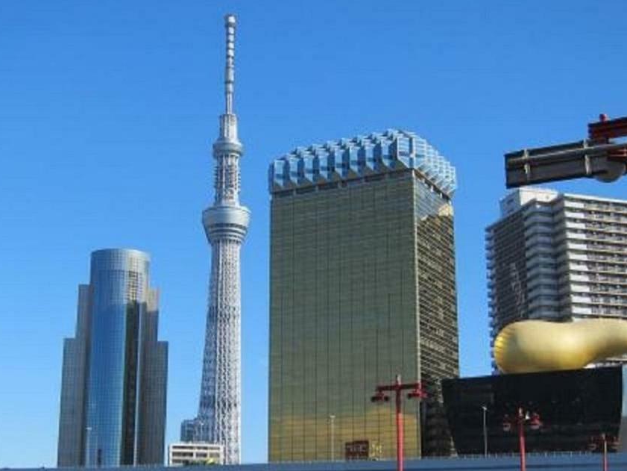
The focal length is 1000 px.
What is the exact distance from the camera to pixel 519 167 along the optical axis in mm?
14122

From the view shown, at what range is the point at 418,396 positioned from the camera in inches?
2305

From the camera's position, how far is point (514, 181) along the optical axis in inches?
562

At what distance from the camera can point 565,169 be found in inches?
554

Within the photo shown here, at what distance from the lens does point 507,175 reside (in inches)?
563

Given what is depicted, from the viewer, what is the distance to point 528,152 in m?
14.2

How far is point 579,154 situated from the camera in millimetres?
14011
